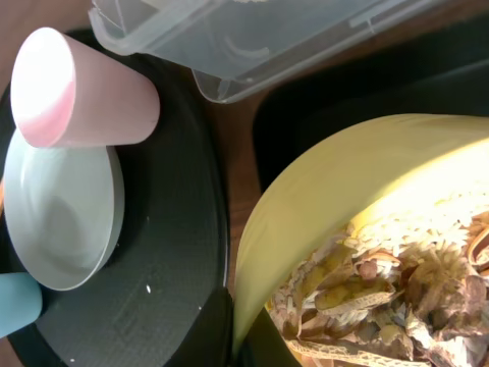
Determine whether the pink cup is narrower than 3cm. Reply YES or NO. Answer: NO
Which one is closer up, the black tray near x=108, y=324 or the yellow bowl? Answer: yellow bowl
